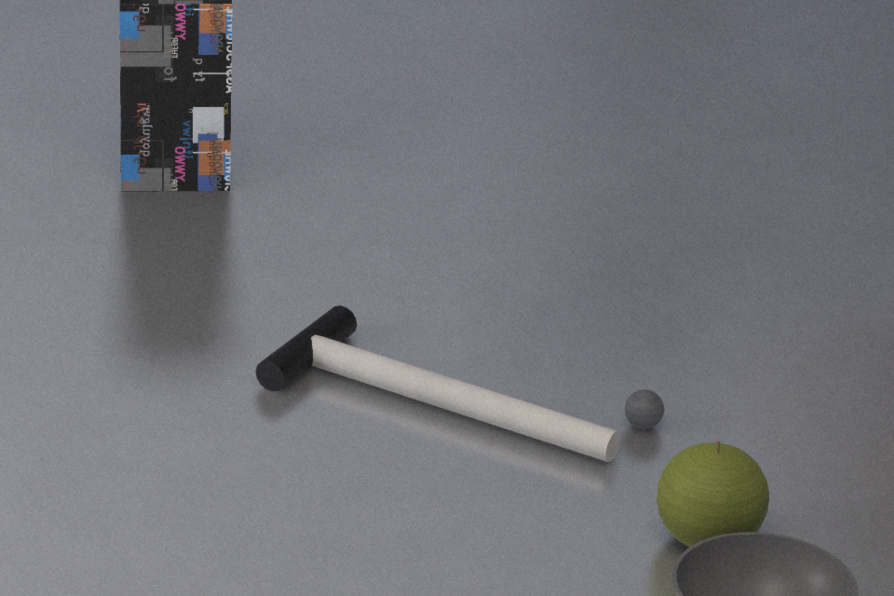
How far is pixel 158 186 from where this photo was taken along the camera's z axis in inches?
104.70

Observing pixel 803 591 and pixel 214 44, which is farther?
pixel 214 44

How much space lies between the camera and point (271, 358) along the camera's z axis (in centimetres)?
235.1

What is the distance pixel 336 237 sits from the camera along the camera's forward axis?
259.9 cm

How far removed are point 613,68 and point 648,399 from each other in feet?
2.296

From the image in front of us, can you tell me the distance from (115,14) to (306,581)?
1036 mm

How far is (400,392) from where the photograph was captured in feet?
7.715

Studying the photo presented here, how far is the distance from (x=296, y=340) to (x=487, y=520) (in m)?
0.262

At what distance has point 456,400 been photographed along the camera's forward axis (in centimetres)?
232.6

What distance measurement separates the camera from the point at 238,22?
300.5 centimetres

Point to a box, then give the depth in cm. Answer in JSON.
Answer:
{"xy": [175, 95], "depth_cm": 261.9}

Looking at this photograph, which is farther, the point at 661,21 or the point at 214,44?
the point at 661,21

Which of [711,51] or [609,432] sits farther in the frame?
[711,51]

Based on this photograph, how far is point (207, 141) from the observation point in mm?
2643

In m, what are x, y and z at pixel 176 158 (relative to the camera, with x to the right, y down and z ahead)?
(-0.239, -0.123, 2.648)

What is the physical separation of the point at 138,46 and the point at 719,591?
0.785 meters

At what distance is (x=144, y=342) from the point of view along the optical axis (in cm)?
242.0

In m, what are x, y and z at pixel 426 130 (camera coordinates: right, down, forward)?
(-0.020, -0.156, 2.799)
